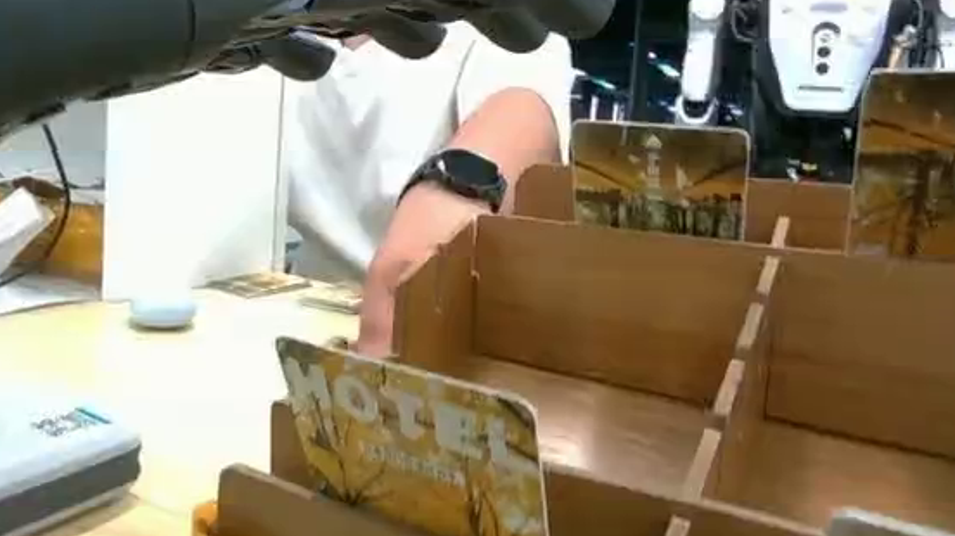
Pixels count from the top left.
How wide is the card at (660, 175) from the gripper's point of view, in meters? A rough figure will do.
0.03 meters
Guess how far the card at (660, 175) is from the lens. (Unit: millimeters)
228 millimeters
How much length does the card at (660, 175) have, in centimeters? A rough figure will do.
5 centimeters
